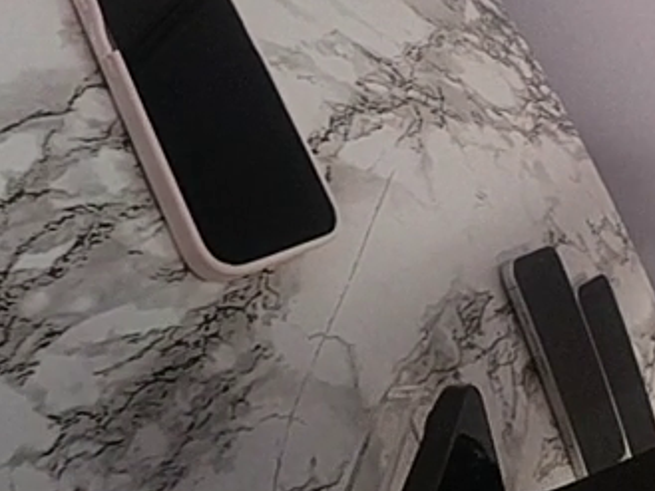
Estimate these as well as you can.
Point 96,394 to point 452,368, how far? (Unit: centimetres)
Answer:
18
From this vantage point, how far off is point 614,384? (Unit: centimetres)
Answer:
41
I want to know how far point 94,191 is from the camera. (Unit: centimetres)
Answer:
21
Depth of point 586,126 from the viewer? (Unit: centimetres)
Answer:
66
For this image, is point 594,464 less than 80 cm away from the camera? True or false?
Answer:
true
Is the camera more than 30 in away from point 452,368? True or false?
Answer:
false
